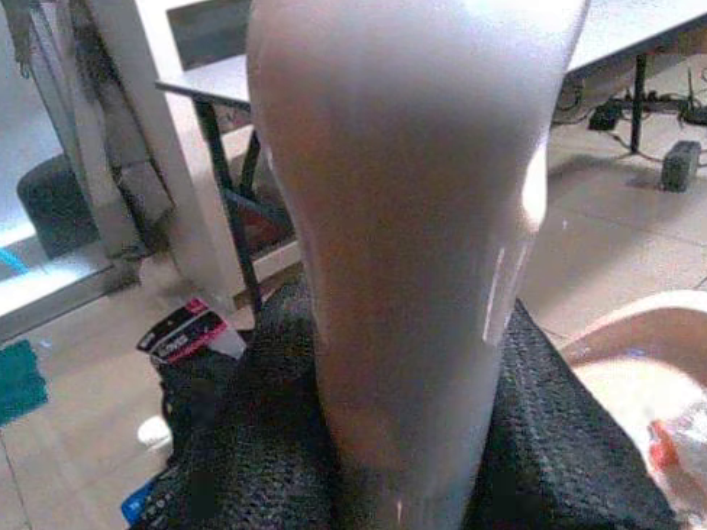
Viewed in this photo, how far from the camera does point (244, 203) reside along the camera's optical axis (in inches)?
42.26

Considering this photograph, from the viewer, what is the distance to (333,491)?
0.064 meters

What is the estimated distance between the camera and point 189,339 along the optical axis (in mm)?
919

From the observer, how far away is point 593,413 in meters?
0.066

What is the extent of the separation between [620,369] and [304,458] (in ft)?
2.248

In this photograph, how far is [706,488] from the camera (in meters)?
0.576

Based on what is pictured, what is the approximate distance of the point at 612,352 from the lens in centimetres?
67.4

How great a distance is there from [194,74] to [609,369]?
2.737ft

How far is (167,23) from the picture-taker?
126.3cm

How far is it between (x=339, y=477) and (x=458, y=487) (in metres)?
0.013

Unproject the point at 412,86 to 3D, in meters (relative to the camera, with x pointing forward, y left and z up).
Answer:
(0.055, -0.005, 0.017)

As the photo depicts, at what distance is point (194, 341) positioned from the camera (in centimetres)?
92.1

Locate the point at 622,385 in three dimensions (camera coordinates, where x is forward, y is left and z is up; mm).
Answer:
(661, -296, -134)

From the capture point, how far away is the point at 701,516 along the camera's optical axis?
0.578 metres

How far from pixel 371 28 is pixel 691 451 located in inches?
25.89

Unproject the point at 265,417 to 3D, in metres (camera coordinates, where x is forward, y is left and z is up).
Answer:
(0.060, 0.009, -0.016)
